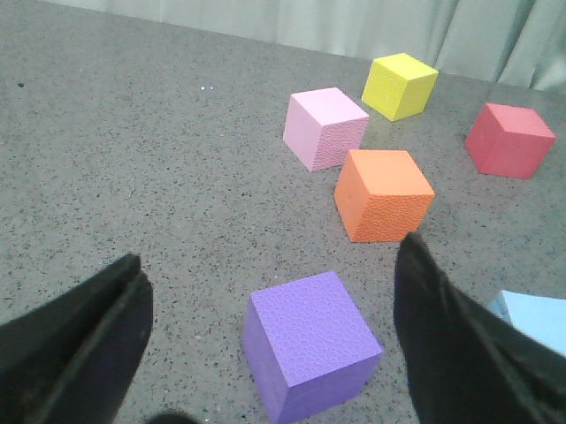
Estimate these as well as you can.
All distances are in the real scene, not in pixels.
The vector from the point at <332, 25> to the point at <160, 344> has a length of 55.4 centimeters.
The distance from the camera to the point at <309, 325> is 25.3 centimeters.
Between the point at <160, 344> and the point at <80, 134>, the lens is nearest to the point at <160, 344>.
